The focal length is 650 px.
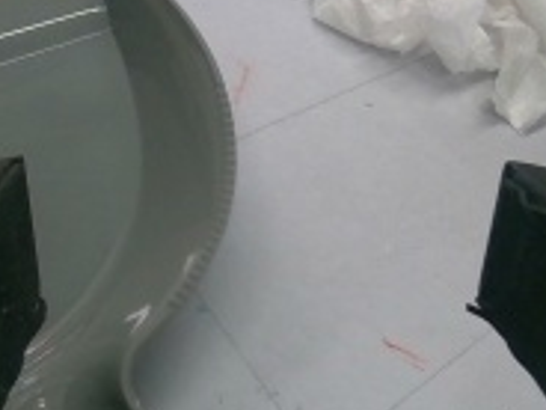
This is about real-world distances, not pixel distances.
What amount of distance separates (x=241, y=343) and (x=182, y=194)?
0.05m

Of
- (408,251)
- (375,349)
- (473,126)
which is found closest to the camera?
(375,349)

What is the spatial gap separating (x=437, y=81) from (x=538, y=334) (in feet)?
0.54

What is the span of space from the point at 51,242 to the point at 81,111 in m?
0.04

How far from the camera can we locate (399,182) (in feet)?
0.70

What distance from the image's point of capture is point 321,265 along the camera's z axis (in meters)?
0.19

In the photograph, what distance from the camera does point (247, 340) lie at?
0.17 metres

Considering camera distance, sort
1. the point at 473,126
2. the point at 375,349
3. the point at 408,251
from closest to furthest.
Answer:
the point at 375,349 → the point at 408,251 → the point at 473,126

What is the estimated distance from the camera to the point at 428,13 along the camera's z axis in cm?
23.5

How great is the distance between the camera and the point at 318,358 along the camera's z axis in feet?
0.56

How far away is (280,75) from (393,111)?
41mm

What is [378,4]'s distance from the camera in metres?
0.24

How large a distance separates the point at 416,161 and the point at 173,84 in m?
0.08

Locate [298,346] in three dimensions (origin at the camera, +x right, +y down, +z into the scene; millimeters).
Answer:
(6, 38, 170)

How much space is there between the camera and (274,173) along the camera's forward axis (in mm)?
200

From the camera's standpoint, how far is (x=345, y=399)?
16.5cm

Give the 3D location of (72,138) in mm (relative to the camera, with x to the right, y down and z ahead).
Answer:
(-59, -19, 186)

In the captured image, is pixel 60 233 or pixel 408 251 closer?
pixel 60 233

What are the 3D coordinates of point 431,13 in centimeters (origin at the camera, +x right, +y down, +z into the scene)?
(5.4, -6.6, 23.4)

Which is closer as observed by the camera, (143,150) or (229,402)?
(229,402)

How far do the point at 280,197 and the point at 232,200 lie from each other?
1.5cm

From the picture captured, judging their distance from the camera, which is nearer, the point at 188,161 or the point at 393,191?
the point at 188,161

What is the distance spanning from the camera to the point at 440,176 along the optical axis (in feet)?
0.72
